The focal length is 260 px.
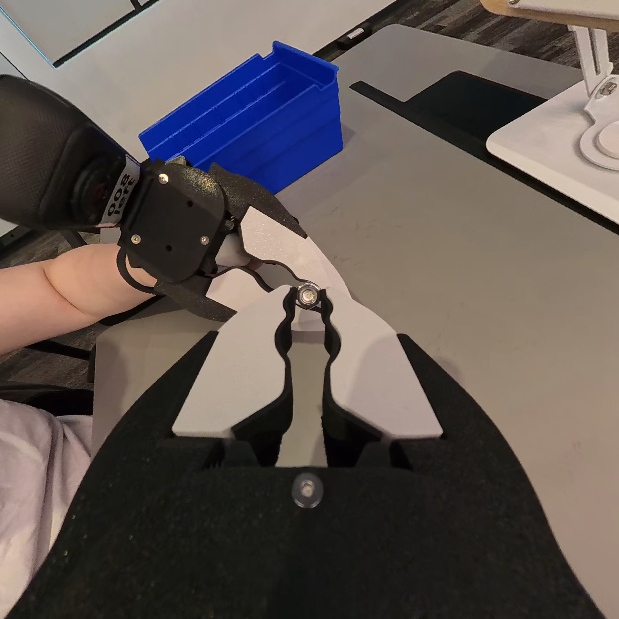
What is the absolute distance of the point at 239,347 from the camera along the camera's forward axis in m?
0.09

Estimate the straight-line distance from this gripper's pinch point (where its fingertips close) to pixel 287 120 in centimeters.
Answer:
30.3

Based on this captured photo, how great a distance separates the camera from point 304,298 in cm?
13.9

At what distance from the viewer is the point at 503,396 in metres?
0.20

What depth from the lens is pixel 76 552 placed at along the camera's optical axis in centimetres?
4.4

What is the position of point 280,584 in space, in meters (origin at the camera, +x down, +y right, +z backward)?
(0.041, -0.004, -0.038)

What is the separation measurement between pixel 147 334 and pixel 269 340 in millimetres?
348

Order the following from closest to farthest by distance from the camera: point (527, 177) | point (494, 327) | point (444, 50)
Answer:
1. point (494, 327)
2. point (527, 177)
3. point (444, 50)

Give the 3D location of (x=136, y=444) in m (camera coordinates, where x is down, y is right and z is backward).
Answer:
(0.031, -0.040, -0.059)

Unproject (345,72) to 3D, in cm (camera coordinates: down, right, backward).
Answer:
(-47.6, 7.3, -52.1)

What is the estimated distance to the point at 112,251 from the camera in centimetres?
29.6

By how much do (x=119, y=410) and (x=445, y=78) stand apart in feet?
2.20

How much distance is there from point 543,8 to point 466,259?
0.19m

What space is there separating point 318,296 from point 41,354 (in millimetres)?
2358

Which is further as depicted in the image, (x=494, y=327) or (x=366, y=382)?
(x=494, y=327)

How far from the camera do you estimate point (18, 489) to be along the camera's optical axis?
0.26 m

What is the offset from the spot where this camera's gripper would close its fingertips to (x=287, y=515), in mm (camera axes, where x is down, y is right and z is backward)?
(46, -3, 98)

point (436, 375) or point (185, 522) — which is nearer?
point (185, 522)

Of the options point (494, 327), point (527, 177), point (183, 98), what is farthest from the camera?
point (183, 98)

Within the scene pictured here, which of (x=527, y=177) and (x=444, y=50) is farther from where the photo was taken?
(x=444, y=50)

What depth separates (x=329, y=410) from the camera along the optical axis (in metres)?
0.07

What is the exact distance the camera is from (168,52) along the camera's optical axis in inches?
75.49

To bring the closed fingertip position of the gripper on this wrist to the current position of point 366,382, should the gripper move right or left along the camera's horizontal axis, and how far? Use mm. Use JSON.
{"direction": "right", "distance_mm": 17}

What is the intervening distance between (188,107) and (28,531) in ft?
1.94

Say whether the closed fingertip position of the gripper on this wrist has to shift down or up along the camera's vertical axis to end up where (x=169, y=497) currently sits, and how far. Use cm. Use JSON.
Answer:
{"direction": "down", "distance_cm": 4.4}

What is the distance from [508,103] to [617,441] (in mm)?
402

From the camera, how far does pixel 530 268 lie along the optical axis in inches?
9.54
